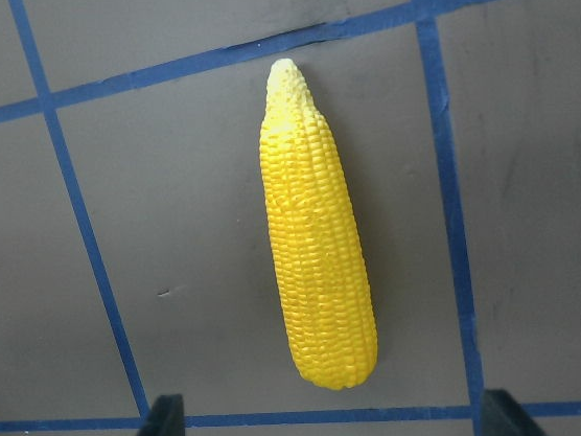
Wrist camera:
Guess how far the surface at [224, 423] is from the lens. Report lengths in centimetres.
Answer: The camera is 34.8 cm from the surface at [224, 423].
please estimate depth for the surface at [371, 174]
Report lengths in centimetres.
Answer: It's roughly 27.8 cm from the lens.
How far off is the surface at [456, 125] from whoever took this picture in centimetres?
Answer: That's 26.1 cm.
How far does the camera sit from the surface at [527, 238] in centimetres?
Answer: Close to 26.8 cm.
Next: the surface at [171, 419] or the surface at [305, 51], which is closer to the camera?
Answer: The surface at [171, 419] is closer to the camera.
